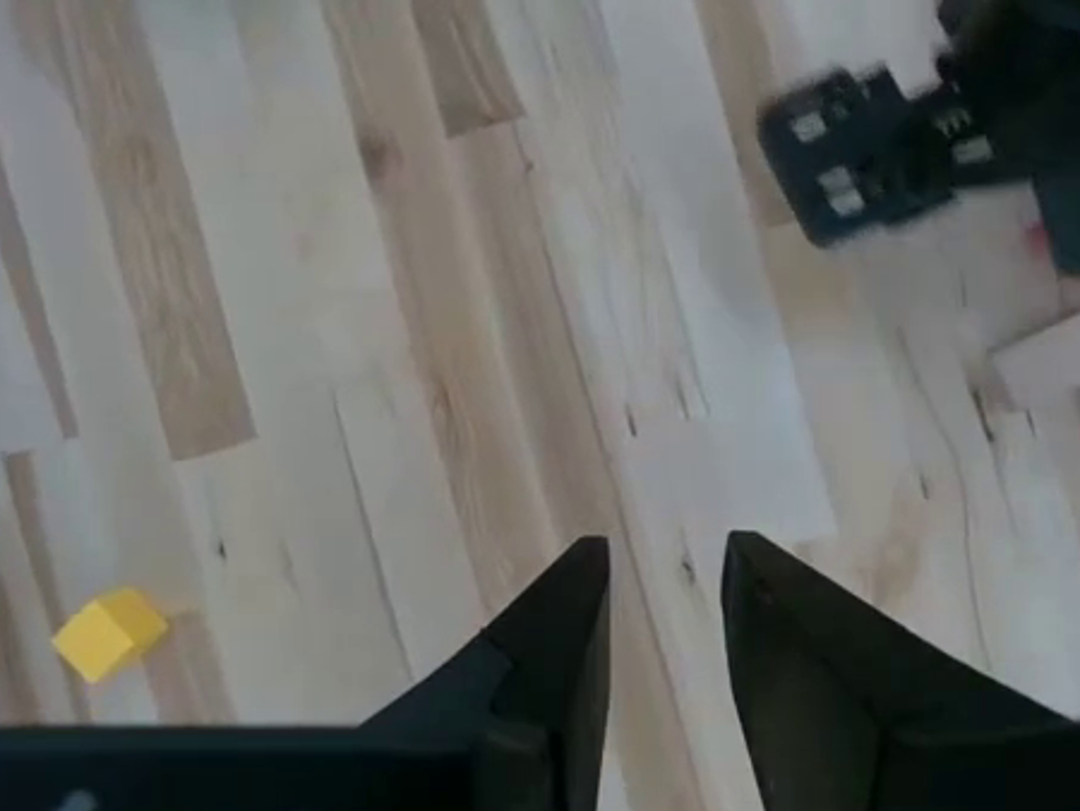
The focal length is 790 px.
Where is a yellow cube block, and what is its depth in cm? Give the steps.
Location: (116, 627)
Opposite edges: (84, 606), (135, 657)
Size in the image = √((135 - 84)² + (657 - 606)²) = 72 px
True size ≈ 3.4 cm
Depth = focal length · true size / size in the image = 790 · 3.4 / 72 = 37.3 cm
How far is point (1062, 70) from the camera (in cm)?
22.1
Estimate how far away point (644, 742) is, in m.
0.381
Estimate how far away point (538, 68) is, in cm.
37.5
